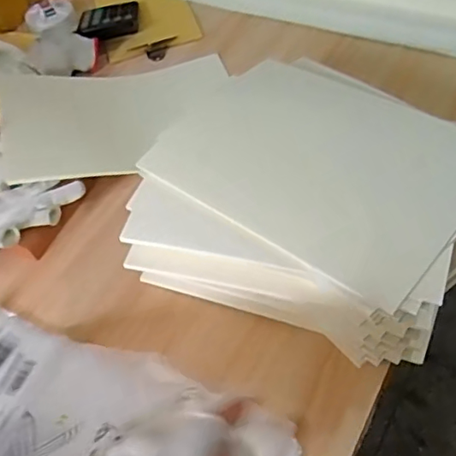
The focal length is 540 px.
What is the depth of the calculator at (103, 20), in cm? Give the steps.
Edge pixels: (77, 28), (139, 17)
Actual size ≈ 12.3 cm
Size in pixels = sqrt((139 - 77)^2 + (28 - 17)^2) = 63 px
Depth = focal length * actual size / size in pixels = 540 * 12.3 / 63 = 105.4 cm
